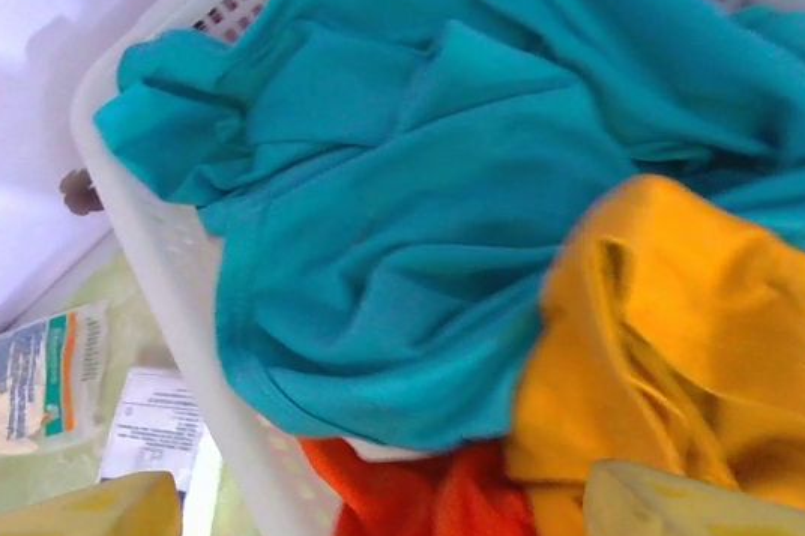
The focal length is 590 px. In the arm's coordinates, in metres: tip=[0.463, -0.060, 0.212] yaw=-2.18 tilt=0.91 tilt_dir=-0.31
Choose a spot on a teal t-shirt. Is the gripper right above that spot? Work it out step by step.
Teal t-shirt: pixel (457, 174)
Spot straight below the gripper: (482, 506)
Error right in the picture: about 0.000 m
Error up in the picture: about 0.111 m
Picture right, in the arm's axes = (cos(yaw), sin(yaw)) = (cos(-2.18), sin(-2.18)) = (-0.572, -0.820)
Picture up, in the arm's axes = (-sin(yaw), cos(yaw)) = (0.820, -0.572)
Move = error right * picture right + error up * picture up = 0.000 * (-0.572, -0.820) + 0.111 * (0.820, -0.572) = (0.091, -0.063) m
Goal = tip + move = (0.463, -0.060) + (0.091, -0.063) = (0.554, -0.123) m
Distance to move = sqrt(0.091^2 + (-0.063)^2) = 0.111 m
Lined up (within 0.02 m)? 0.111 >= 0.02, so no
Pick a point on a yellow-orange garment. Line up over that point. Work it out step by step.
Yellow-orange garment: pixel (666, 340)
Spot straight below the gripper: (482, 506)
Error right in the picture: about 0.052 m
Error up in the picture: about 0.036 m
Picture right, in the arm's axes = (cos(yaw), sin(yaw)) = (cos(-2.18), sin(-2.18)) = (-0.572, -0.820)
Picture up, in the arm's axes = (-sin(yaw), cos(yaw)) = (0.820, -0.572)
Move = error right * picture right + error up * picture up = 0.052 * (-0.572, -0.820) + 0.036 * (0.820, -0.572) = (0.000, -0.063) m
Goal = tip + move = (0.463, -0.060) + (0.000, -0.063) = (0.463, -0.123) m
Distance to move = sqrt(0.000^2 + (-0.063)^2) = 0.063 m
Lined up before the move (within 0.02 m)? 0.063 >= 0.02, so no
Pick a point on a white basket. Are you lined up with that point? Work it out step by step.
White basket: pixel (186, 310)
Spot straight below the gripper: (482, 506)
Error right in the picture: about -0.117 m
Error up in the picture: about 0.078 m
Picture right, in the arm's axes = (cos(yaw), sin(yaw)) = (cos(-2.18), sin(-2.18)) = (-0.572, -0.820)
Picture up, in the arm's axes = (-sin(yaw), cos(yaw)) = (0.820, -0.572)
Move = error right * picture right + error up * picture up = -0.117 * (-0.572, -0.820) + 0.078 * (0.820, -0.572) = (0.131, 0.051) m
Goal = tip + move = (0.463, -0.060) + (0.131, 0.051) = (0.594, -0.009) m
Distance to move = sqrt(0.131^2 + 0.051^2) = 0.141 m
Lined up (within 0.02 m)? 0.141 >= 0.02, so no
